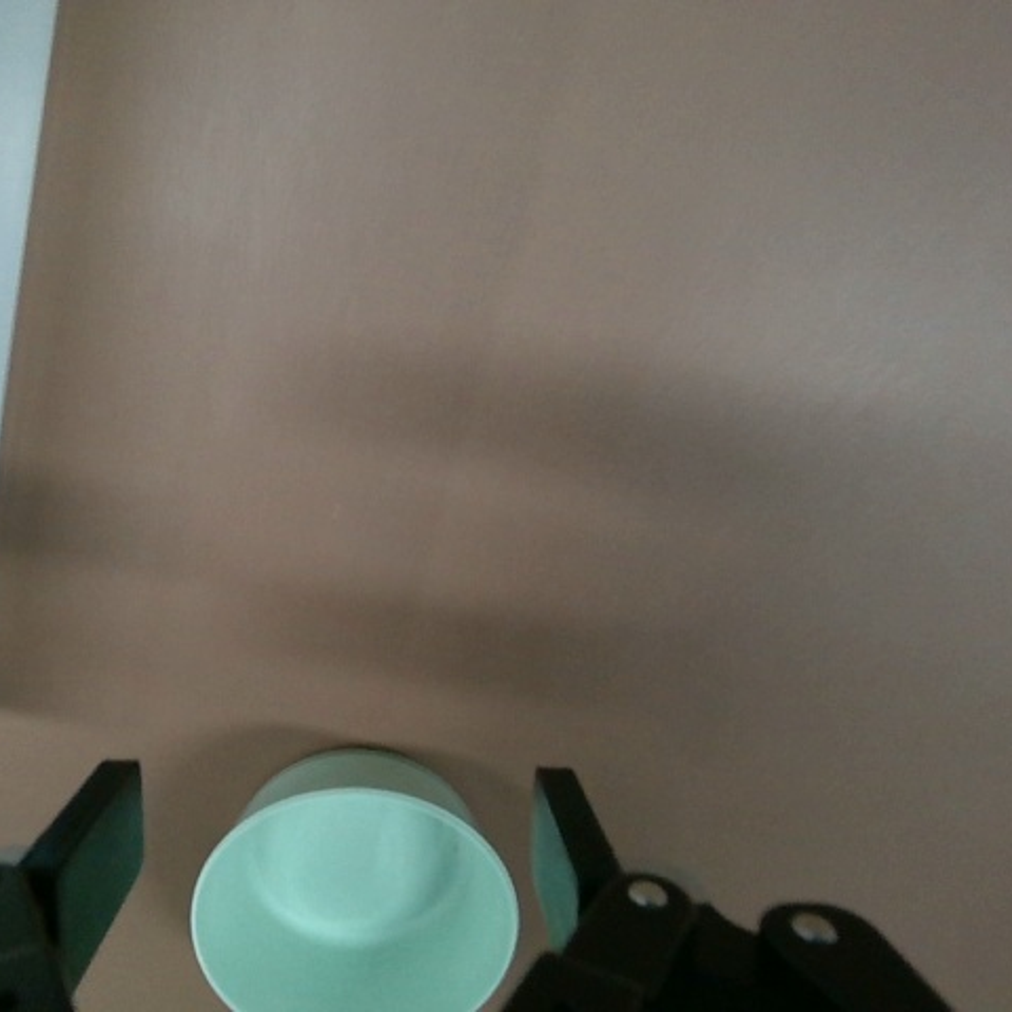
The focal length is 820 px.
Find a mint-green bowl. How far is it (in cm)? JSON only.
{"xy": [357, 911], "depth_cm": 34.7}
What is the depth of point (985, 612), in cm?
31.3
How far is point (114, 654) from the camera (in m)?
0.313
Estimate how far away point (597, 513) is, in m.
0.300
